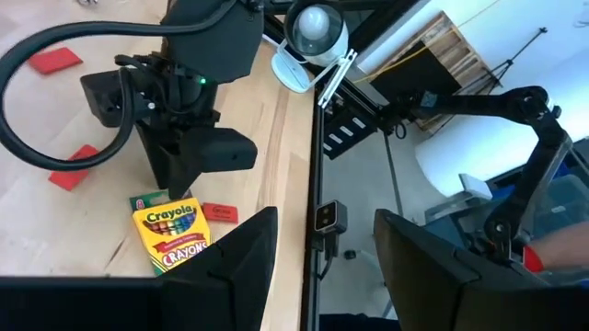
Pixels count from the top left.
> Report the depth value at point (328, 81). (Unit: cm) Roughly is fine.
73
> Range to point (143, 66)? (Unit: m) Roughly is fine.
0.24
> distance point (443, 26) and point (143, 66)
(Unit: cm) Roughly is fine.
372
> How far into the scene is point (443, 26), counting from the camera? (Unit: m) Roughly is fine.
3.20
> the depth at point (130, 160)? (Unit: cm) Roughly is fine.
34
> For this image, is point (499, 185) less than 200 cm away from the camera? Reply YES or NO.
NO.
